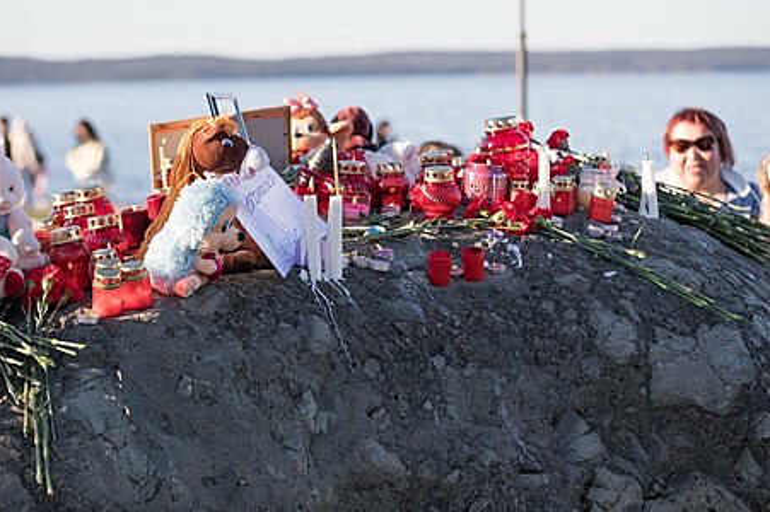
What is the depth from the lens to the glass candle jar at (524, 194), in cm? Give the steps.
Opposite edges: (523, 180), (523, 213)
Actual size across the view ≈ 13.1 cm
Size in pixels = 213 - 180 = 33 px
Focal length ≈ 1130 px
Distance = focal length · actual size / size in pixels = 1130 · 13.1 / 33 = 448.6 cm
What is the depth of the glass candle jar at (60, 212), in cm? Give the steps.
Opposite edges: (64, 191), (62, 226)
Actual size across the view ≈ 12.2 cm
Size in pixels = √((64 - 62)² + (226 - 191)²) = 35 px
Distance = focal length · actual size / size in pixels = 1130 · 12.2 / 35 = 393.9 cm
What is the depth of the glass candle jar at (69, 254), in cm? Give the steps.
Opposite edges: (76, 225), (78, 287)
Actual size across the view ≈ 20.1 cm
Size in pixels = √((78 - 76)² + (287 - 225)²) = 62 px
Distance = focal length · actual size / size in pixels = 1130 · 20.1 / 62 = 366.3 cm
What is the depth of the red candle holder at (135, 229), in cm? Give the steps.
Opposite edges: (127, 206), (136, 250)
Actual size across the view ≈ 16.4 cm
Size in pixels = √((136 - 127)² + (250 - 206)²) = 45 px
Distance = focal length · actual size / size in pixels = 1130 · 16.4 / 45 = 411.8 cm
